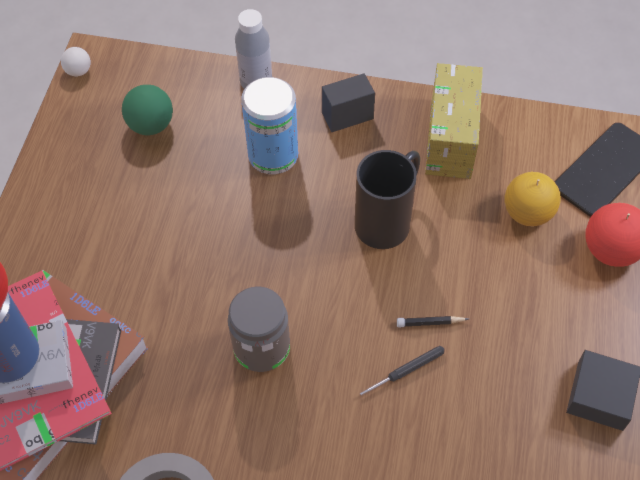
Query: Not the pixel distance, the real one: how far is the box at (x=604, y=390) from the mug at (x=385, y=213)?
Options: 0.21m | 0.46m | 0.31m
Result: 0.31m
Query: Not the pixel distance, the real one: how far is the phone at (x=602, y=170) from the pencil at (x=429, y=321)?
Options: 1.45m | 0.68m | 0.32m
Result: 0.32m
Query: Not the pixel distance, the real one: how far is the surface at (x=282, y=192) from the surface at (x=69, y=304)?
Options: 0.59m | 0.30m
Result: 0.30m
Query: Not the pixel distance, the real one: how far is the surface at (x=604, y=39) from the surface at (x=346, y=114)?
Options: 4.71m | 1.39m | 2.56m
Result: 1.39m
Query: Not the pixel distance, the real one: how far is the surface at (x=518, y=238) from the surface at (x=615, y=251)?
Options: 0.22m | 0.12m | 0.07m
Result: 0.12m
Query: From this vantage point, how far off is the mug at (x=385, y=213)?
Options: 1.13m | 2.09m | 3.86m | 7.12m
Result: 1.13m
Query: How far away does the pencil at (x=429, y=321) sit from the point where this was shot?
Options: 1.14m | 1.87m
Result: 1.14m
